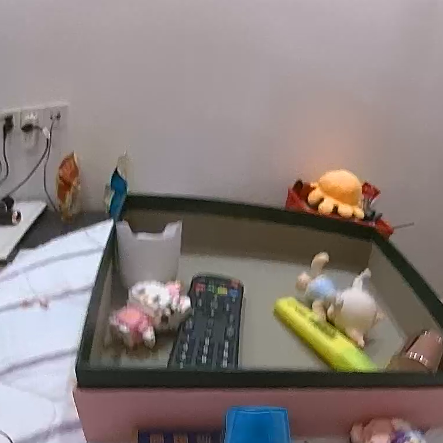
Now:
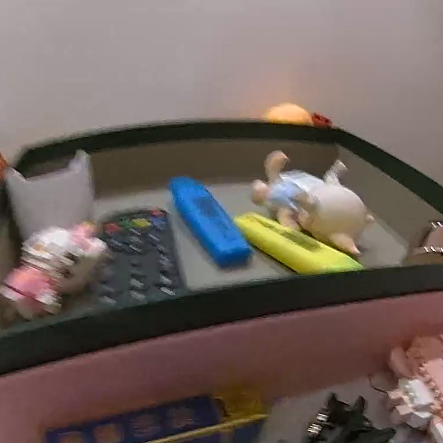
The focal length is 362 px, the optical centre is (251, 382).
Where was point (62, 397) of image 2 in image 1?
[161, 410]
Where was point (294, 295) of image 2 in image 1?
[307, 381]
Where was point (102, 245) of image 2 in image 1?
[189, 302]
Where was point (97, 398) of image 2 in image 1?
[181, 415]
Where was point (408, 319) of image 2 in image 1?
[378, 404]
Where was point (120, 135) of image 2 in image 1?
[204, 204]
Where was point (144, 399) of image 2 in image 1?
[207, 421]
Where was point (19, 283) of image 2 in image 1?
[129, 321]
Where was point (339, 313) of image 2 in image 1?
[332, 394]
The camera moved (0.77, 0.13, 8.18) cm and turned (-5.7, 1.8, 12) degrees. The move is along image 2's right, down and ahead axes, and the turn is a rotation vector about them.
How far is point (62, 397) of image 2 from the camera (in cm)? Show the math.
In image 1: (161, 410)
Lens distortion: too large to triangulate
Depth ≈ 9.9 cm
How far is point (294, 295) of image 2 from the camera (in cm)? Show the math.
In image 1: (307, 381)
Lens distortion: small
Without the rotation = (307, 381) rotated by (5.7, -1.8, -12) degrees = (291, 335)
Disparity in y = 335 − 295 = 40 px
Pixels from centre = 335 − 382 = -47 px
Depth = (focal length × move down − pixels from centre × move ahead) / disparity = (362 × 0.13 − (-47) × 8.18) / 40 = (47.06 − (-384.46)) / 40 = 431.52 / 40 = 10.8 cm
